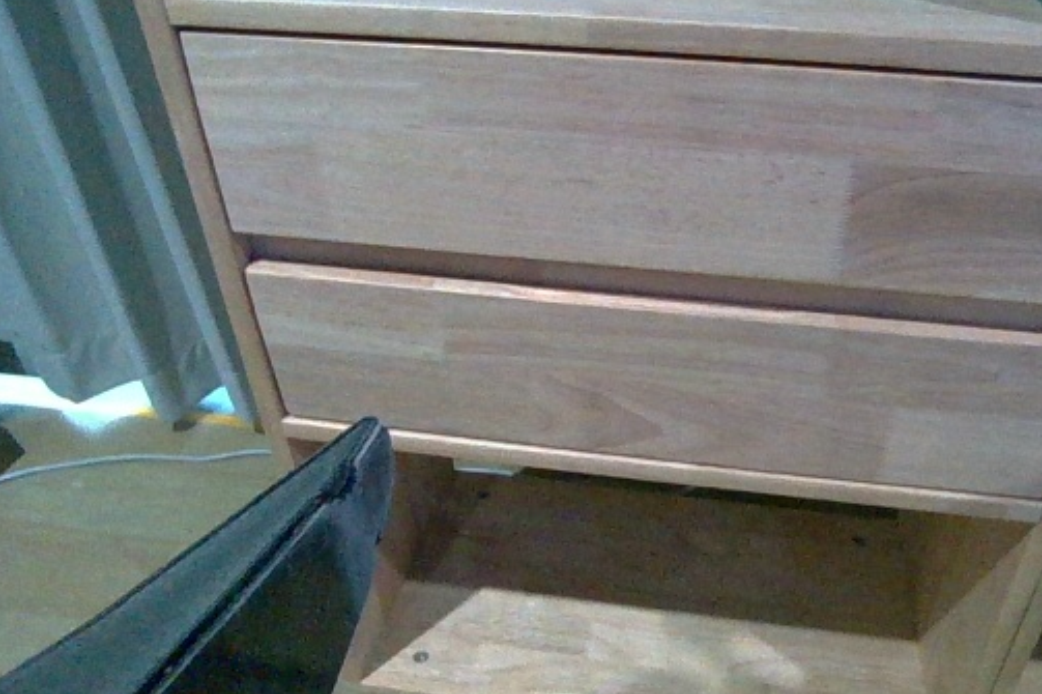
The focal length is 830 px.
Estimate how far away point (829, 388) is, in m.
0.520
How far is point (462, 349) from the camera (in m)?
0.544
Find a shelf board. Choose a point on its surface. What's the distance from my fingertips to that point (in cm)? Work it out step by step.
Where the fingertips would meet: pixel (716, 455), depth ≈ 10.2 cm
Shelf board: pixel (738, 622), depth ≈ 86.1 cm
Forward = object depth − fingertip depth = 86.1 − 10.2 = 75.9 cm
Right of the fingertips ≈ 9.0 cm
Down from the fingertips ≈ 33.5 cm
Straight-line distance = √(forward² + right² + down²) = √(75.9² + 9.0² + 33.5²) = 83.5 cm
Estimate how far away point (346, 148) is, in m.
0.479
